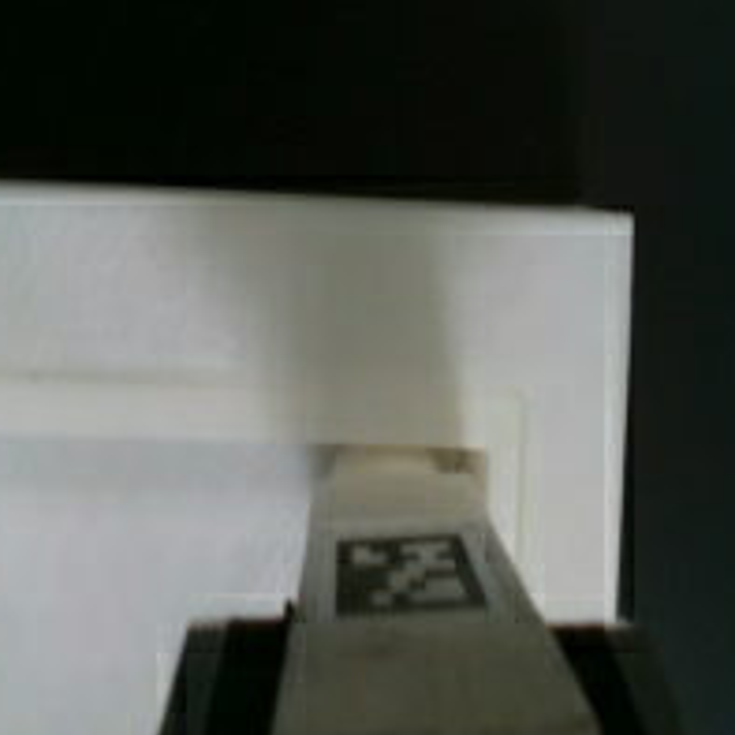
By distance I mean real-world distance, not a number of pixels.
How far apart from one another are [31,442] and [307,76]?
8.2 centimetres

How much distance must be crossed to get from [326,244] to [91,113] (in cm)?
6.3

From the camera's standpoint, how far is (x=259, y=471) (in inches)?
5.66

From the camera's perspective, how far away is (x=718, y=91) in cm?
13.9

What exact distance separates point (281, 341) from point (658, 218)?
93mm

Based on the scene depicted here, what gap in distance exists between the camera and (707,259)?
0.14 meters

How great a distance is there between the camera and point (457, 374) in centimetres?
11.6

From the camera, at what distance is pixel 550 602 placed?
121mm

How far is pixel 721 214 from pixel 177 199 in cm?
12.6

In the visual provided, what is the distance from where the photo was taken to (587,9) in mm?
136

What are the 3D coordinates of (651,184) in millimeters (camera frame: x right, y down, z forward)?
(68, -25, 141)

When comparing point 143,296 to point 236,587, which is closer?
point 143,296

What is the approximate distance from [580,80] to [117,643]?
0.445ft

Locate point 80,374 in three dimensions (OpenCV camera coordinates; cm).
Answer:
(-5.5, 0.1, 11.5)

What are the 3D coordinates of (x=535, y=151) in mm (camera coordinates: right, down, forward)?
(40, -29, 139)

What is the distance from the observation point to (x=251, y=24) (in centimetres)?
13.5

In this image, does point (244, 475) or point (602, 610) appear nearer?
point (602, 610)

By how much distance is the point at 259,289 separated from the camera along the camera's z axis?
0.11m

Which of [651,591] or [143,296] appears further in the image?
[651,591]

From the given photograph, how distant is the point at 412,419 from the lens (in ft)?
0.38
